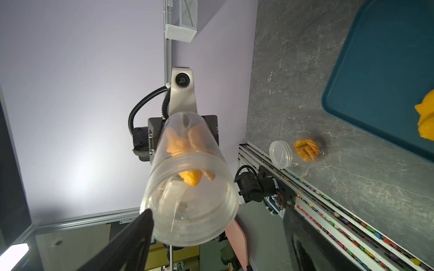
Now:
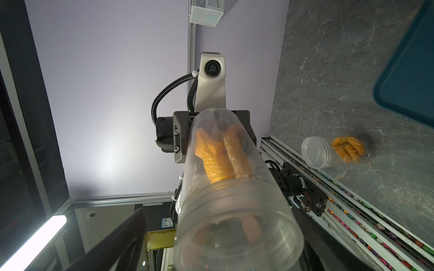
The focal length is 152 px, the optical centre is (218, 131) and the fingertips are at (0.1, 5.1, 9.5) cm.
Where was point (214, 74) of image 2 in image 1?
[184, 84]
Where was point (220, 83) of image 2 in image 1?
[190, 92]
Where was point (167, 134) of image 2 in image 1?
[143, 143]
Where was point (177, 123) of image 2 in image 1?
[151, 127]
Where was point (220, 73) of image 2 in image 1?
[189, 84]
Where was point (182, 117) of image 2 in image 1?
[156, 121]
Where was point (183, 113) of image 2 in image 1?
[157, 119]
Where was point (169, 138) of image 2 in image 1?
[146, 146]
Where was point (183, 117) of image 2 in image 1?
[156, 121]
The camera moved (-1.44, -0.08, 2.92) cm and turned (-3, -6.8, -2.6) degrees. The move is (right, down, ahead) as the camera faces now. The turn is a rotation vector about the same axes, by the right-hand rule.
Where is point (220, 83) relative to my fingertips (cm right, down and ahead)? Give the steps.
In image 1: (190, 92)
Lens distortion: small
Corrected for the turn = (190, 92) rotated by (3, 6.8, 2.6) degrees = (210, 83)
Disparity in x = 210 - 220 = -10 px
Pixels from centre = 210 - 218 = -8 px
Depth = (focal length · move right - pixels from centre · move ahead) / disparity = (152 · (-1.44) - (-8) · 2.92) / (-10) = (-218.88 - (-23.36)) / (-10) = -195.52 / (-10) = 19.6 cm
Right of the camera ≈ 0.3 cm
Down from the camera ≈ -5.8 cm
From the fingertips = (right, down, depth) - fingertips = (0.3, -5.8, 19.6) - (0.1, 5.1, 9.5) = (0.2, -10.9, 10.1) cm
Between the fingers? no
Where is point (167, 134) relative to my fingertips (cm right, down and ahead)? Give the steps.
In image 1: (143, 143)
Lens distortion: small
Corrected for the turn = (143, 143) rotated by (3, 6.8, 2.6) degrees = (164, 132)
Disparity in x = 164 - 167 = -3 px, too small to triangulate
Depth by eye ≈ 27.8 cm
Right of the camera = (x - centre x) · depth / focal length = (167 - 218) · 27.8 / 152 = -9.3 cm
Down from the camera = (y - centre y) · depth / focal length = (134 - 131) · 27.8 / 152 = 0.5 cm
From the fingertips = (right, down, depth) - fingertips = (-9.3, 0.5, 27.8) - (0.1, 5.1, 9.5) = (-9.4, -4.6, 18.3) cm
Between the fingers? no
